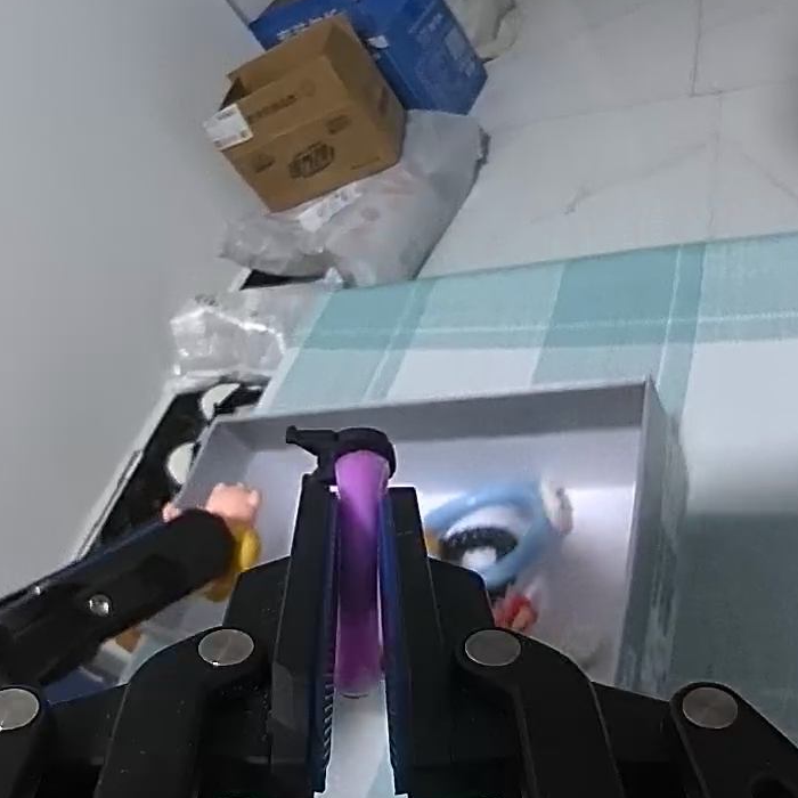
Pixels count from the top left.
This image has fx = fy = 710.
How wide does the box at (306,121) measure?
28.4 cm
